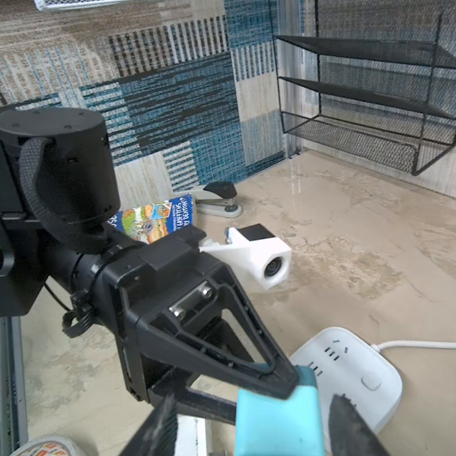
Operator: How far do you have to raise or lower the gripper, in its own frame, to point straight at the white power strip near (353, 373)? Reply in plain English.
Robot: The TCP, moving up or down in gripper coordinates to center on the white power strip near (353, 373), needs to go 15.6 cm down.
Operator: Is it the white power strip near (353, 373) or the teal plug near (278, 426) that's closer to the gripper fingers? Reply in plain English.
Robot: Of the white power strip near (353, 373) and the teal plug near (278, 426), the one with less distance to the fingertips is the teal plug.
